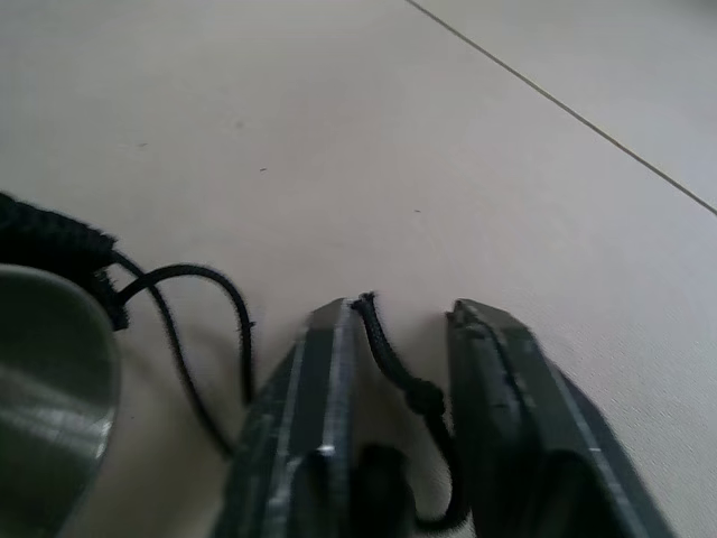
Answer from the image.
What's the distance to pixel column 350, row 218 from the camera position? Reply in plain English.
The depth of pixel column 350, row 218 is 117 millimeters.
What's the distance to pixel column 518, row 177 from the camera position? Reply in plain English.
The depth of pixel column 518, row 177 is 123 millimeters.
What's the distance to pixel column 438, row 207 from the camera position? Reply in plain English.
The depth of pixel column 438, row 207 is 120 millimeters.
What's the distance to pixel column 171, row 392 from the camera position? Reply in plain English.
The depth of pixel column 171, row 392 is 86 millimeters.
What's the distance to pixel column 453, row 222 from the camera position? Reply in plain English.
The depth of pixel column 453, row 222 is 117 millimeters.
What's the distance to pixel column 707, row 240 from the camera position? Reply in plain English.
The depth of pixel column 707, row 240 is 117 millimeters.
